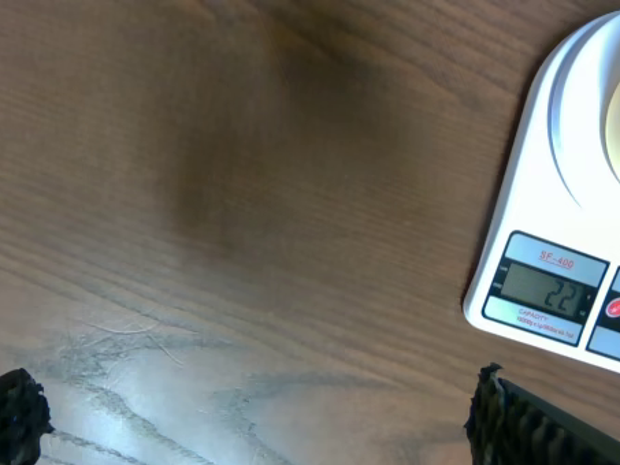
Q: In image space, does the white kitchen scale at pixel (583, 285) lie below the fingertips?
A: No
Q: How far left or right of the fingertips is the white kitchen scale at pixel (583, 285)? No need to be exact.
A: Right: 8 in
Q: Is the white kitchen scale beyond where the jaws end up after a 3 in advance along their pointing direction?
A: Yes
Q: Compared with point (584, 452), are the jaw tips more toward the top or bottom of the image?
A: Top
